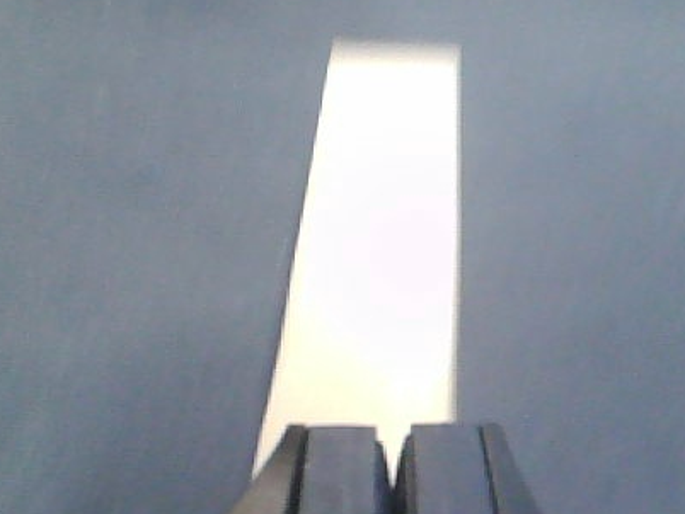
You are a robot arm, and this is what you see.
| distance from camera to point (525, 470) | 41 cm |
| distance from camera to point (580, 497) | 40 cm |
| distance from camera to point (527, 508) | 11 cm |
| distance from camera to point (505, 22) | 72 cm |
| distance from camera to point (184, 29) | 67 cm |
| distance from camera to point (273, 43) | 67 cm |
